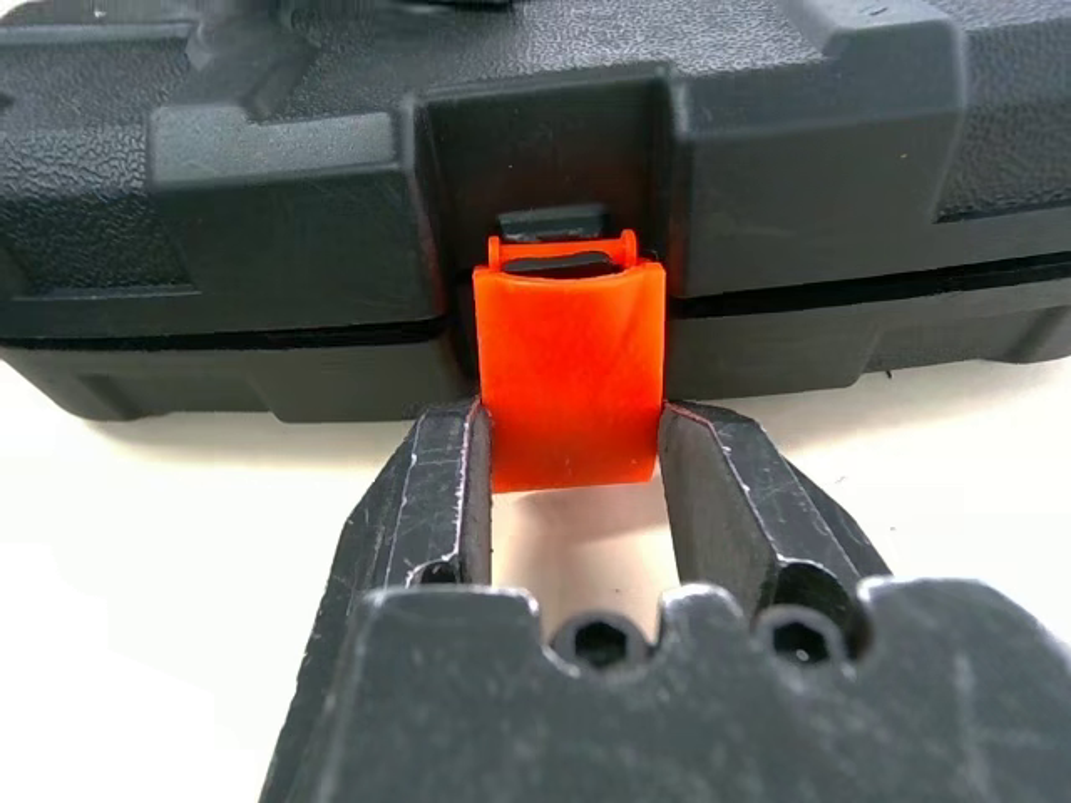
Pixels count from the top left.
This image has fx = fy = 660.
1. Edge to edge, how wide is the small orange latch at pixel [569, 377]? (in metres)
The width of the small orange latch at pixel [569, 377] is 0.028 meters.
2. Please tell me the depth of the small orange latch at pixel [569, 377] as seen from the camera. (in metres)
The estimated depth of the small orange latch at pixel [569, 377] from the camera is 0.098 meters.
